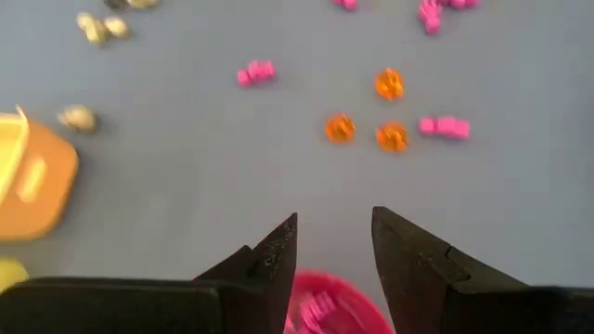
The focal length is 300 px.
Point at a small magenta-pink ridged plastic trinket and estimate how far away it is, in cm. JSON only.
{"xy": [258, 72], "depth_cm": 26.6}
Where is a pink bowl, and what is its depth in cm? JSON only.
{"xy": [355, 318], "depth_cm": 19.6}
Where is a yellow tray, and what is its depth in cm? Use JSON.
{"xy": [38, 156], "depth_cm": 23.1}
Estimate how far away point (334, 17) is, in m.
0.29
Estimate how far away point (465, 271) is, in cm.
6.2
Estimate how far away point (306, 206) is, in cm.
23.6
